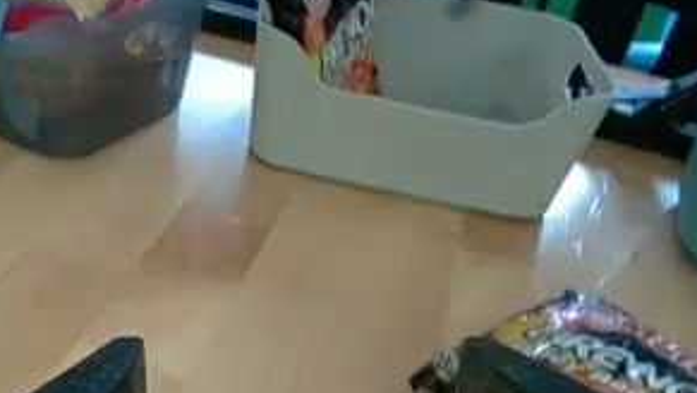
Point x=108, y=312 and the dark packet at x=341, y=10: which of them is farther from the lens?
the dark packet at x=341, y=10
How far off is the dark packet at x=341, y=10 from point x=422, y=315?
18.8 cm
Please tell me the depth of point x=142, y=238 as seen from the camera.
36.9 cm
